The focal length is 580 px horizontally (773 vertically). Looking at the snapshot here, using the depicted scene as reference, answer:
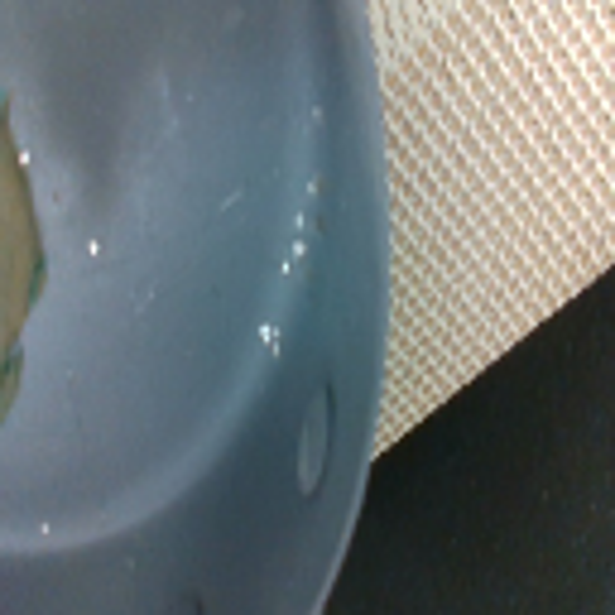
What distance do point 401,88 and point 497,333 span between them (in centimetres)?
3.5

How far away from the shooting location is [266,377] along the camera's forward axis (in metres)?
0.087

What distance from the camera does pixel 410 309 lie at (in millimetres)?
98

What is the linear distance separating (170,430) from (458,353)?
49 mm

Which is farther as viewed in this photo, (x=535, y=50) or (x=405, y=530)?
(x=405, y=530)

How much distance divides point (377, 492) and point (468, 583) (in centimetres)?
2.5

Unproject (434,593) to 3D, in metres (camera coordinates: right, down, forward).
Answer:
(0.026, 0.043, 0.119)

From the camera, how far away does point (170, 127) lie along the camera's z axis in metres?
0.082

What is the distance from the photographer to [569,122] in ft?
0.279

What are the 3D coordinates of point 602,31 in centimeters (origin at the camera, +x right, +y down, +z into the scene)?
(4.1, -2.9, 8.1)

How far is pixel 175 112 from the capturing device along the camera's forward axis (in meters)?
0.081

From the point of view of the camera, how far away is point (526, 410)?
0.341ft

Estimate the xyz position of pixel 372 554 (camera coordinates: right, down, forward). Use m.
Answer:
(0.013, 0.036, 0.117)

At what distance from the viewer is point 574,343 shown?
9.9 cm

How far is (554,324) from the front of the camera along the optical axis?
0.098 m

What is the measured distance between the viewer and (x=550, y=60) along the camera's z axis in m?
0.083

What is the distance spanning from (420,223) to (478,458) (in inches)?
1.47

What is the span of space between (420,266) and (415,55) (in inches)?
0.97

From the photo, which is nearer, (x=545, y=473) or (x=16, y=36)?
(x=16, y=36)

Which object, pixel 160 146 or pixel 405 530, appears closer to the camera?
pixel 160 146
